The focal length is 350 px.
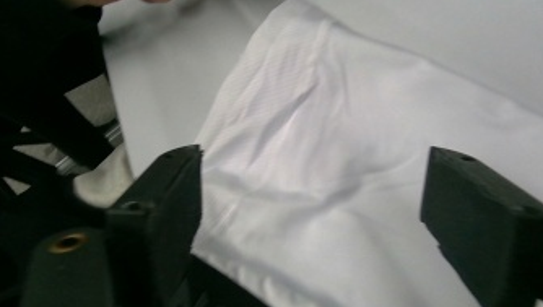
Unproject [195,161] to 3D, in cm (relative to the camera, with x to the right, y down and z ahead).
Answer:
(-2.1, 0.2, 9.6)

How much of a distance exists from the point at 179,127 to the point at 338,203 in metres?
0.142

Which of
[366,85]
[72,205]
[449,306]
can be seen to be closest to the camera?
[449,306]

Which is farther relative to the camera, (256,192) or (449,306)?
(256,192)

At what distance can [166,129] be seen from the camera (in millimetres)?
274

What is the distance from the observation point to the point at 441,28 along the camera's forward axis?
0.659ft

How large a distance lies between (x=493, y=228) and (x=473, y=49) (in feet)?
0.504

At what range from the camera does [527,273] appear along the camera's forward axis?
0.063 m

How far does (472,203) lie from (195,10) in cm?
31.1

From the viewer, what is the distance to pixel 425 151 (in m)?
0.175

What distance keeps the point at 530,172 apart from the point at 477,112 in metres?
0.036

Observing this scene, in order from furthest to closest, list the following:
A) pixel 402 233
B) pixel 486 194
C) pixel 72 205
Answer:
pixel 72 205, pixel 402 233, pixel 486 194

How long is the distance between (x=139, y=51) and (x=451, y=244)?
1.090ft

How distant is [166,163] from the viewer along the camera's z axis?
3.56 inches

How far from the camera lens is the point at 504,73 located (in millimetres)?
174

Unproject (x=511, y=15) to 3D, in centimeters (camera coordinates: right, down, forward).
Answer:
(13.0, -7.5, 18.5)

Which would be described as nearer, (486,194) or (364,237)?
(486,194)

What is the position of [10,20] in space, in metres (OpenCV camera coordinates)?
(-0.229, -0.117, 0.307)

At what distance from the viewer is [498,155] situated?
6.26 inches

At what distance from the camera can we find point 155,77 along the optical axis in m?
0.309

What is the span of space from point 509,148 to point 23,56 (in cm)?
39.8

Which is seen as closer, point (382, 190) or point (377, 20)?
point (382, 190)

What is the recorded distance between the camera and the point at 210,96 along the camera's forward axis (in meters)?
0.266
